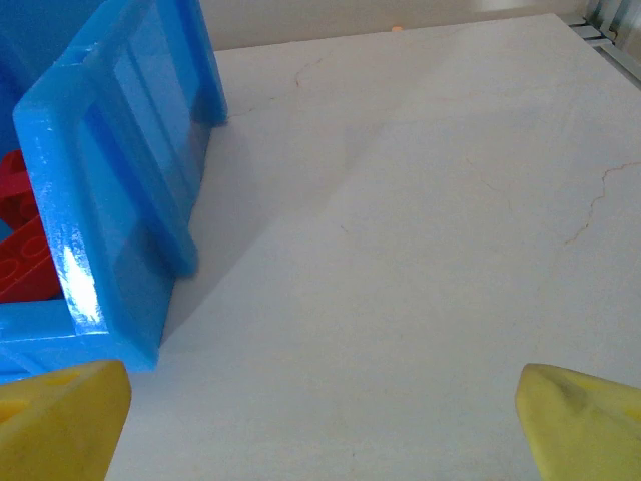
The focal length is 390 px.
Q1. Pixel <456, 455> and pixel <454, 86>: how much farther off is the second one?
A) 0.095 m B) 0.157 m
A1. B)

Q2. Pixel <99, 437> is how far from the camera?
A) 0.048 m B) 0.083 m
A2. B)

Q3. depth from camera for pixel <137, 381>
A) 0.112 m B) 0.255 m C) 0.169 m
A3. C)

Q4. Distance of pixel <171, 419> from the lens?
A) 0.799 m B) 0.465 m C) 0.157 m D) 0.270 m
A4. C)

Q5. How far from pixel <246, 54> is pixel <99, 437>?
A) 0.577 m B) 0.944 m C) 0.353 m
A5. C)

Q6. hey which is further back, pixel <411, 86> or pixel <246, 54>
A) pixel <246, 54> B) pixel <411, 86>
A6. A)

